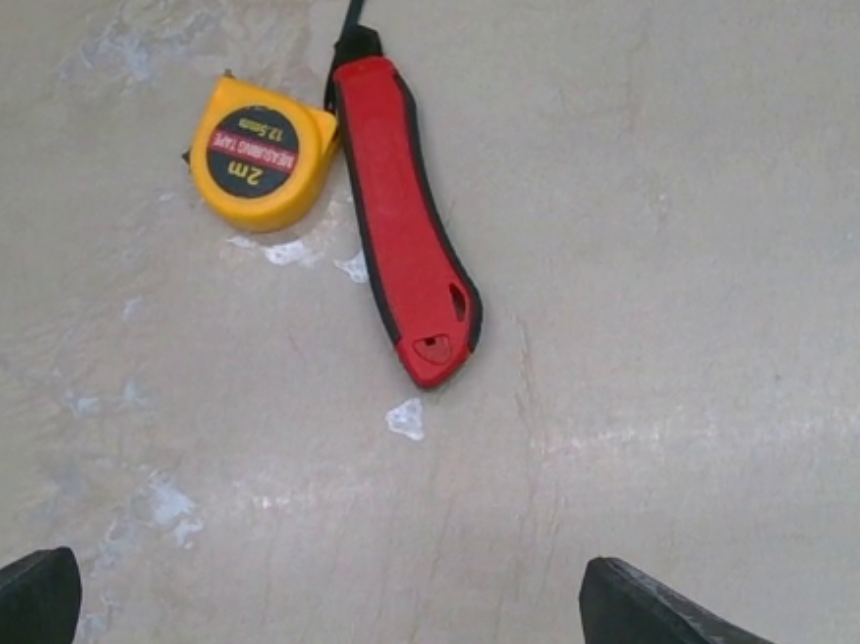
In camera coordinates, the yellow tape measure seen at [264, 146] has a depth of 35.4 cm.
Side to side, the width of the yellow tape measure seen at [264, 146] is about 5.8 cm.
